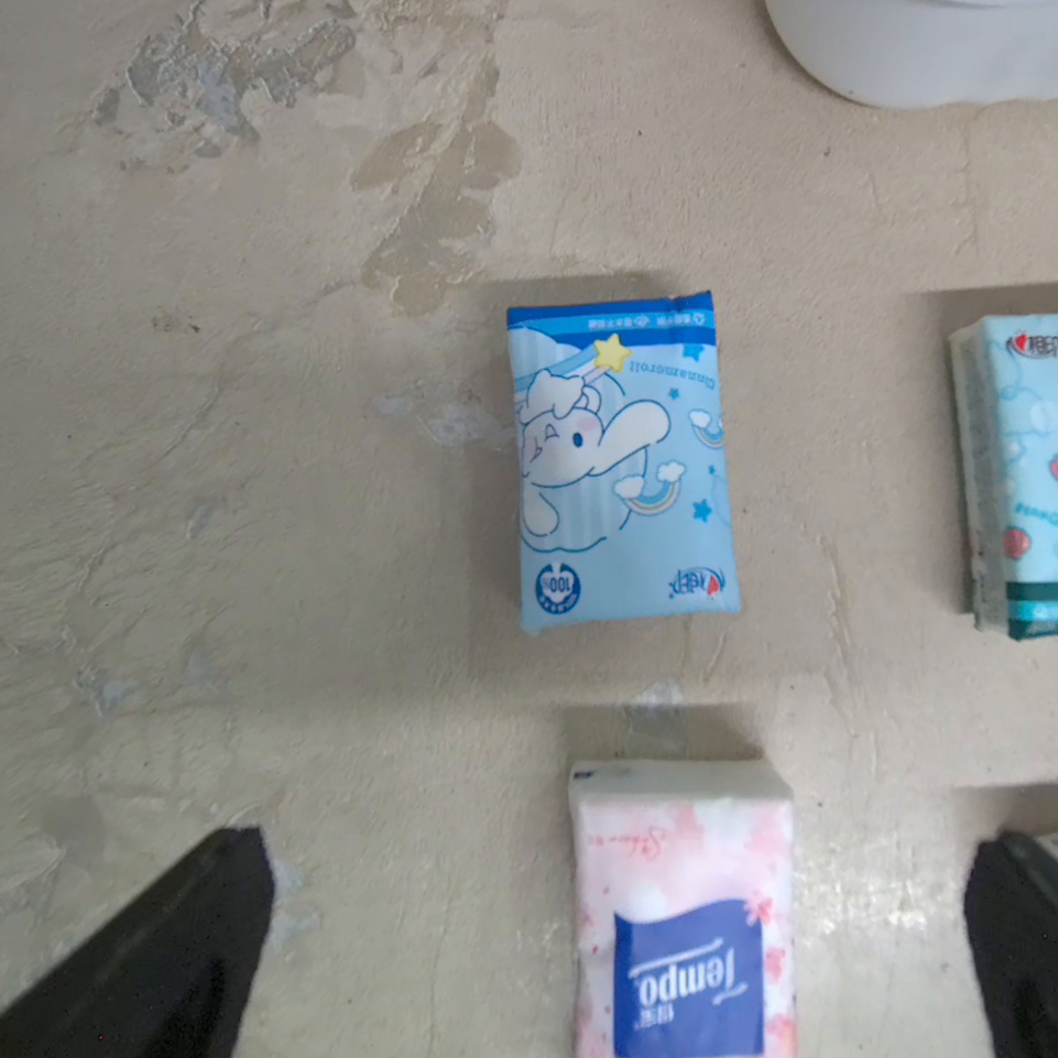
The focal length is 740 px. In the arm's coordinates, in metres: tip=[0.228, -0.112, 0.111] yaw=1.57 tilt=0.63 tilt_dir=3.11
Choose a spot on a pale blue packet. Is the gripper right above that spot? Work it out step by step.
Pale blue packet: at (625, 488)
Spot straight below the gripper: (617, 719)
Gap right in the image ≈ 0.002 m
Gap up in the image ≈ 0.053 m
Image right, in the arm's axes = (cos(yaw), sin(yaw)) = (cos(1.57), sin(1.57)) = (0.001, 1.000)
Image up, in the arm's axes = (-sin(yaw), cos(yaw)) = (-1.000, 0.001)
Move = gap right × image right + gap up × image up = 0.002 × (0.001, 1.000) + 0.053 × (-1.000, 0.001) = (-0.053, 0.002) m
Goal = tip + move = (0.228, -0.112) + (-0.053, 0.002) = (0.175, -0.110) m
Distance to move = √((-0.053)² + 0.002²) = 0.053 m
Lined up (within 0.02 m)? 0.053 ≥ 0.02, so no
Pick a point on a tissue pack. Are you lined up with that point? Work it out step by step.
Tissue pack: at (676, 828)
Spot straight below the gripper: (617, 719)
Gap right in the image ≈ 0.013 m
Gap up in the image ≈ -0.016 m
Image right, in the arm's axes = (cos(yaw), sin(yaw)) = (cos(1.57), sin(1.57)) = (0.001, 1.000)
Image up, in the arm's axes = (-sin(yaw), cos(yaw)) = (-1.000, 0.001)
Move = gap right × image right + gap up × image up = 0.013 × (0.001, 1.000) + (-0.016) × (-1.000, 0.001) = (0.016, 0.013) m
Goal = tip + move = (0.228, -0.112) + (0.016, 0.013) = (0.244, -0.099) m
Distance to move = √(0.016² + 0.013²) = 0.021 m
Lined up (within 0.02 m)? 0.021 ≥ 0.02, so no
